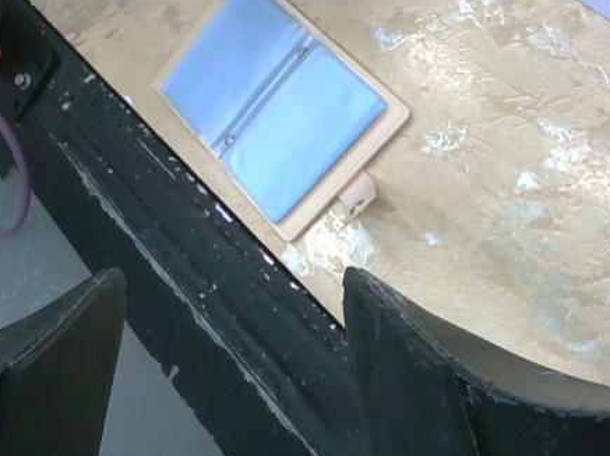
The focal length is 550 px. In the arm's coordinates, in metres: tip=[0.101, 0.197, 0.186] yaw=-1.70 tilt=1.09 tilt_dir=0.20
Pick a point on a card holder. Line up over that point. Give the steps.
Card holder: pixel (291, 116)
Spot straight below the gripper: (404, 280)
Gap right in the picture ≈ -0.061 m
Gap up in the picture ≈ 0.098 m
Picture right, in the arm's axes = (cos(yaw), sin(yaw)) = (cos(-1.70), sin(-1.70)) = (-0.129, -0.992)
Picture up, in the arm's axes = (-sin(yaw), cos(yaw)) = (0.992, -0.129)
Move = gap right × picture right + gap up × picture up = -0.061 × (-0.129, -0.992) + 0.098 × (0.992, -0.129) = (0.105, 0.048) m
Target = tip + move = (0.101, 0.197) + (0.105, 0.048) = (0.206, 0.245) m
Length of the move = √(0.105² + 0.048²) = 0.115 m
Already lined up (within 0.02 m)? 0.115 ≥ 0.02, so no
